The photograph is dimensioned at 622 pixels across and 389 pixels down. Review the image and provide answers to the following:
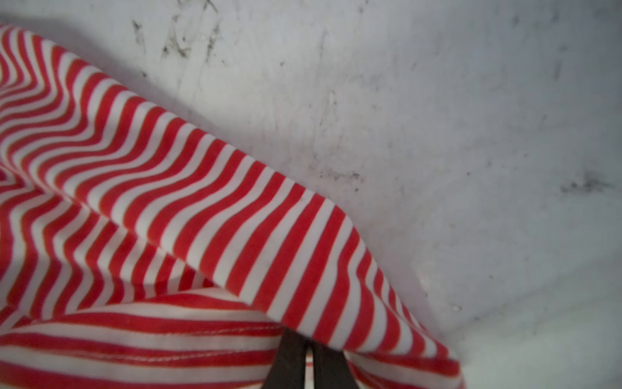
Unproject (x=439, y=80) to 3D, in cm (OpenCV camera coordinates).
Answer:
(4.6, -3.5, 7.5)

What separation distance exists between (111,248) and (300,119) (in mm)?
96

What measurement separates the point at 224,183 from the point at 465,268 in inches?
3.86

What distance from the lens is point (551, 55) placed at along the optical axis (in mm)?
68

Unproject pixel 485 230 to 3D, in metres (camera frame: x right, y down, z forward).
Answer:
(0.066, 0.015, 0.081)

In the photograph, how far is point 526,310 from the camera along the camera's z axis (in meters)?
0.08

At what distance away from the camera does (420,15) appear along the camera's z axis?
0.07 meters

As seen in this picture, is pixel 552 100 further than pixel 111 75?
No

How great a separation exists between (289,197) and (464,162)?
6.4cm

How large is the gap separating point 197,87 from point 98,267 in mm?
84

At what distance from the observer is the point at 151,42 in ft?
0.30

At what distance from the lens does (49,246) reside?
9.5 cm

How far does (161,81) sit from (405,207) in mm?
114

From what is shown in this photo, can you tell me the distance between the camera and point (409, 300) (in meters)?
0.09

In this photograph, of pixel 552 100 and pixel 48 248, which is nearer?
pixel 552 100

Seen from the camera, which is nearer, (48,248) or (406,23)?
(406,23)

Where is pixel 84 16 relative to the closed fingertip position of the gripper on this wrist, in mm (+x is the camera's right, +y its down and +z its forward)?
(-98, -122, 2)

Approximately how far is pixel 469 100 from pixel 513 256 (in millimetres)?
56

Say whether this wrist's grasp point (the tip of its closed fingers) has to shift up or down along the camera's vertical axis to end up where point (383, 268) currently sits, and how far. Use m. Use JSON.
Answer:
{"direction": "up", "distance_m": 0.019}

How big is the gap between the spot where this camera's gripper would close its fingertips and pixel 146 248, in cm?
7.4

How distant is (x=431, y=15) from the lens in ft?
0.24

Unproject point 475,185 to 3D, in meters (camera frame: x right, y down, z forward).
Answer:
(0.061, -0.001, 0.079)

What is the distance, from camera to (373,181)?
0.09 m

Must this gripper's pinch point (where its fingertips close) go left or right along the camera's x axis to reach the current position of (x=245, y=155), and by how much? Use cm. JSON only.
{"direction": "left", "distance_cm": 2.4}

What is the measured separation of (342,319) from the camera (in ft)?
0.22
